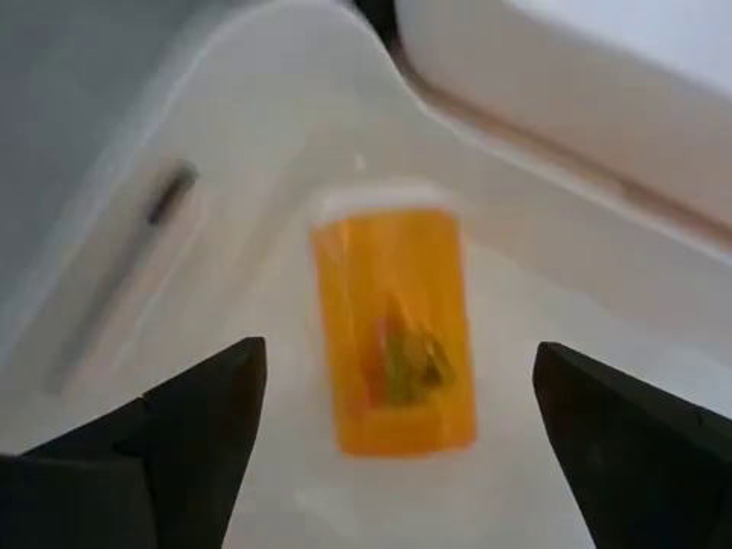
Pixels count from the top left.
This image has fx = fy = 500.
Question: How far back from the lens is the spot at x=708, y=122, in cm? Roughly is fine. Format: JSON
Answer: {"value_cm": 13}

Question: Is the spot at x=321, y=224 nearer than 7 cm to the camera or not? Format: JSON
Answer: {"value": false}

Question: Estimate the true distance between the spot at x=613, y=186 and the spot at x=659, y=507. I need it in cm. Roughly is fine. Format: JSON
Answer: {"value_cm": 12}

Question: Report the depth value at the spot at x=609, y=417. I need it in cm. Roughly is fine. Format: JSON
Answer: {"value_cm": 8}

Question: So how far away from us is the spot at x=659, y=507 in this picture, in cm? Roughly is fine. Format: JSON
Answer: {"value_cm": 7}

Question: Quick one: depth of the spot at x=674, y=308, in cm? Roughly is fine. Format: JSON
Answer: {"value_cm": 16}

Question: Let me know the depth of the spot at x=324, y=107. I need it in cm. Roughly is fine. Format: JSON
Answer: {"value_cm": 17}

